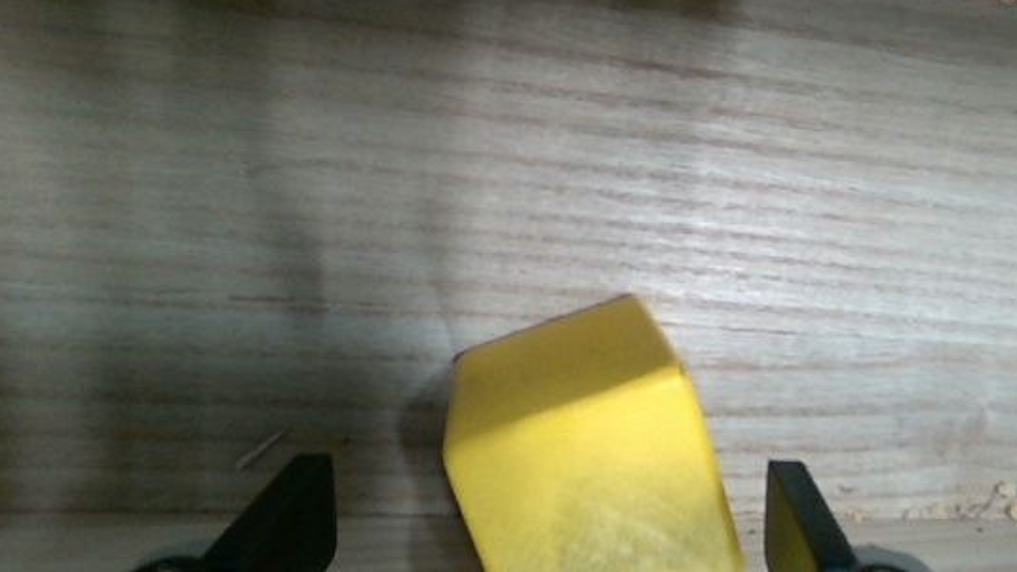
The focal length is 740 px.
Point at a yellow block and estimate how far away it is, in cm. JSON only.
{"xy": [582, 464], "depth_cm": 14.0}
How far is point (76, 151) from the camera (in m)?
0.16
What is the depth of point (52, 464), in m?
0.17
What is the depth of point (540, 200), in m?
0.18
